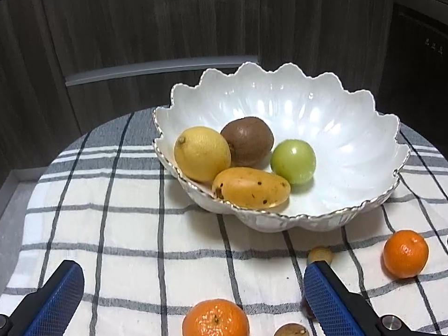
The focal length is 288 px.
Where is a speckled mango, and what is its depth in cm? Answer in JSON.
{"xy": [251, 188], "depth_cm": 25.0}
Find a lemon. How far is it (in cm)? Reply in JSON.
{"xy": [202, 153], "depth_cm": 26.4}
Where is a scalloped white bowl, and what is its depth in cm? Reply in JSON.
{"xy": [361, 147], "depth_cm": 31.4}
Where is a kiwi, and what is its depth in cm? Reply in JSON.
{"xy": [247, 141], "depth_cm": 29.4}
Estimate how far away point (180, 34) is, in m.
0.715
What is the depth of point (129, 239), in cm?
27.5
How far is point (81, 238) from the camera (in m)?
0.278
